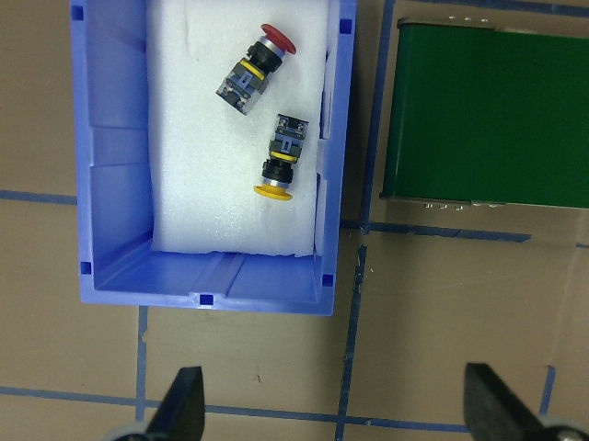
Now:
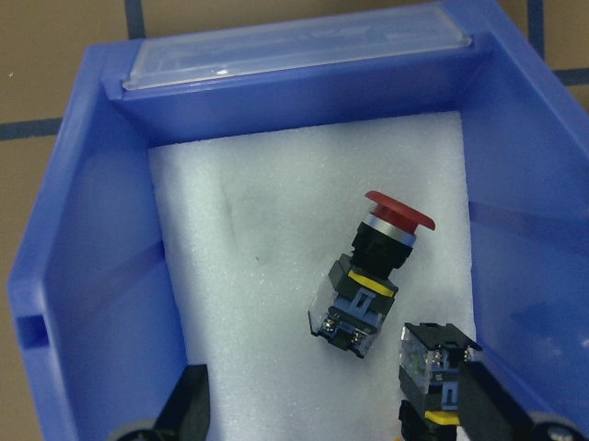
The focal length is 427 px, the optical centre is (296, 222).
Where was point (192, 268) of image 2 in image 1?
[160, 59]
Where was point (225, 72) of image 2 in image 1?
out of view
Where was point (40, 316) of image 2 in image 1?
[81, 6]
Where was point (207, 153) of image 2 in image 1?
out of view
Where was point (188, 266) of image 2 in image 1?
[157, 58]
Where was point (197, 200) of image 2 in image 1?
[169, 19]
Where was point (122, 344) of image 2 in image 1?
[113, 62]
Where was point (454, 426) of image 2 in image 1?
[288, 163]
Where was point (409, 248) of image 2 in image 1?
[280, 59]
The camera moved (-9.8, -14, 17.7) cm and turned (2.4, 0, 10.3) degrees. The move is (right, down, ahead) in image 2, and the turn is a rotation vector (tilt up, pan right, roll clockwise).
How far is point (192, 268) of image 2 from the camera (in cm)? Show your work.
Same point in image 1: (160, 59)
Lens distortion: small
With the camera's turn undone = (160, 59) rotated by (-2.4, 0, -10.3) degrees = (137, 105)
Parallax in y = 105 - 268 = -163 px
Pixels from centre = 105 - 222 = -117 px
Depth = (focal length * move down - pixels from centre * move ahead) / parallax = (427 * (-14) - (-117) * 17.7) / (-163) = (-5978 - (-2070.9)) / (-163) = -3907.1 / (-163) = 24.0 cm
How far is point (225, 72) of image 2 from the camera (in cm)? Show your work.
Same point in image 1: out of view, so can't triangulate
Depth ≈ 19.5 cm
